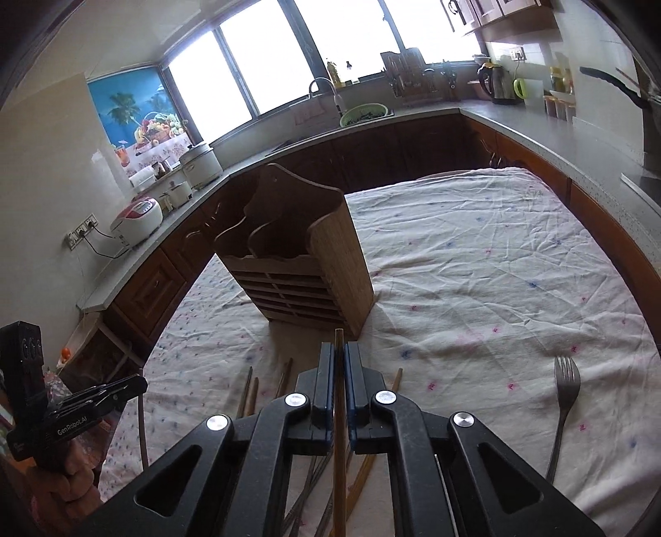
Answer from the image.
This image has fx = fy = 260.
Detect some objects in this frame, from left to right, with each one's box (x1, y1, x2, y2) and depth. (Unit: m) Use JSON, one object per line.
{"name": "white rice cooker", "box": [110, 198, 163, 247], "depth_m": 0.980}
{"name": "white rice cooker", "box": [180, 142, 223, 189], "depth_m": 1.441}
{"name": "wooden knife block", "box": [214, 164, 373, 339], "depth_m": 0.262}
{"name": "green plastic basket", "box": [340, 103, 389, 128], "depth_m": 1.333}

